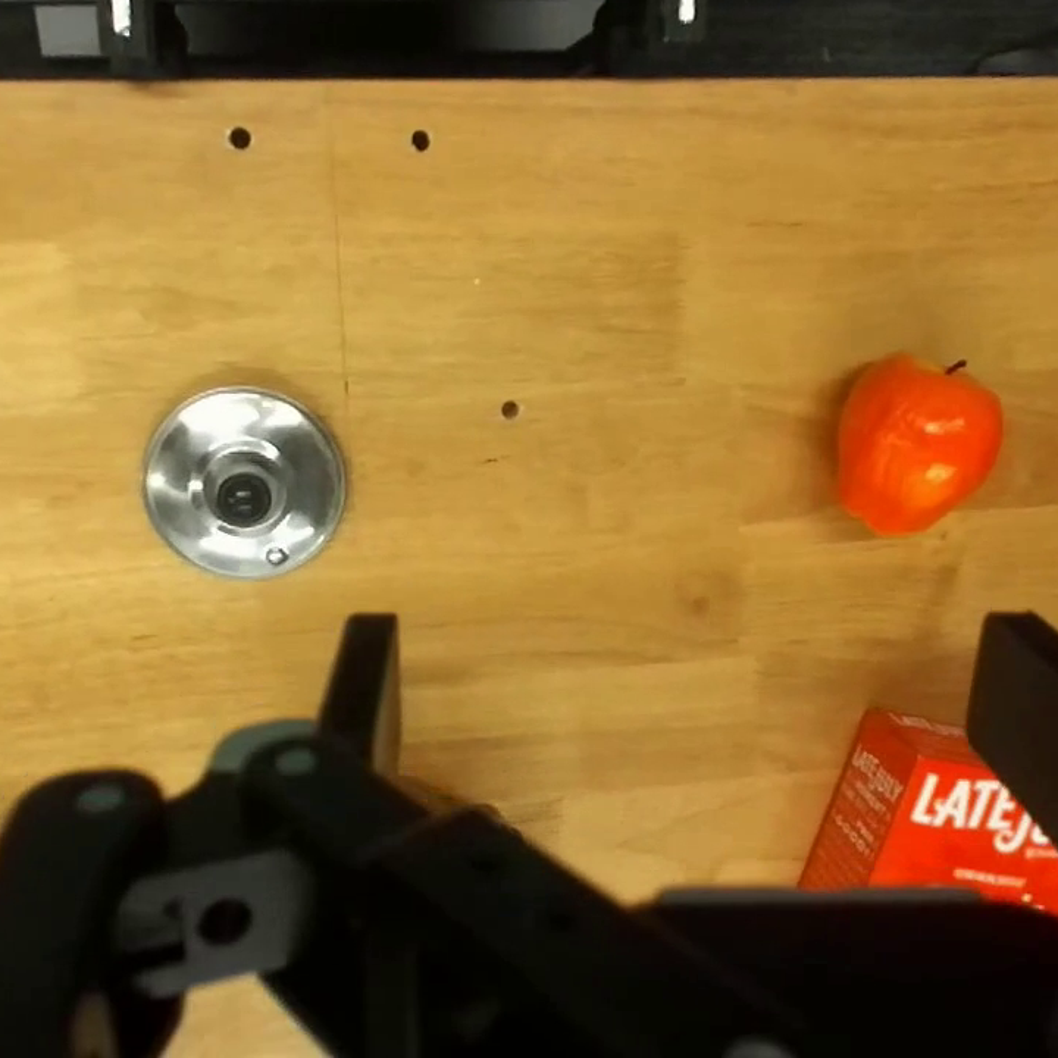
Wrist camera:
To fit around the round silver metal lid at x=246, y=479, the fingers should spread 92 millimetres.
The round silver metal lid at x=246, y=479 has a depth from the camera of 492 millimetres.
